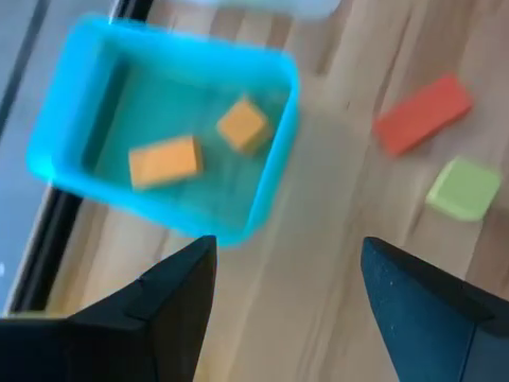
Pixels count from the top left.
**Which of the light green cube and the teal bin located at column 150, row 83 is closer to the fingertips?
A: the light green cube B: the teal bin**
A

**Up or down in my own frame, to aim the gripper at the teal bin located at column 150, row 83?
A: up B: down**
A

